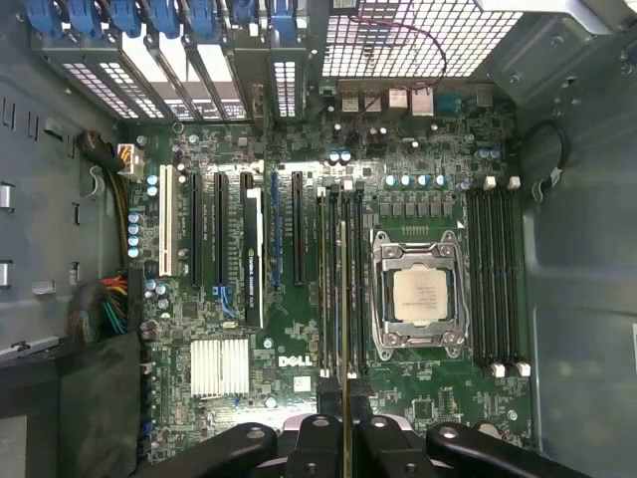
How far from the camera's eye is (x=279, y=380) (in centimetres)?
31.2

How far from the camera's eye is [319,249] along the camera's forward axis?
317 mm

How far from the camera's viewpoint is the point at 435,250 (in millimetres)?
321

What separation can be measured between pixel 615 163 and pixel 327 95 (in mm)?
196

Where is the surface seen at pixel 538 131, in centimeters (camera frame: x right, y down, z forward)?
(17.1, -8.7, 30.1)

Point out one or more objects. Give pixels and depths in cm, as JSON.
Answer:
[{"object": "square metal processor socket", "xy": [418, 298], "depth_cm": 31.3}]

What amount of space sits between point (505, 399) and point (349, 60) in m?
0.287

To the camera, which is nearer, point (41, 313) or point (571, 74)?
point (41, 313)

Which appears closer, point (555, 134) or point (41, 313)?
point (41, 313)

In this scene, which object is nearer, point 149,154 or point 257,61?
point 257,61

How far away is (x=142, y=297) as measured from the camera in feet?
1.000

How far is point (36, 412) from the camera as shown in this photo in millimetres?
185

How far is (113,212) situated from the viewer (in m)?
0.304

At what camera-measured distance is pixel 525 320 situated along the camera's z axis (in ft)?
1.052

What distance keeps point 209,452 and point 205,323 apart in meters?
0.225

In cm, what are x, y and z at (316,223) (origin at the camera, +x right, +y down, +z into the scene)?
(-0.1, -1.7, 32.0)

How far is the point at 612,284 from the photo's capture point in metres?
0.235

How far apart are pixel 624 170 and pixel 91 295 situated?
0.330 meters
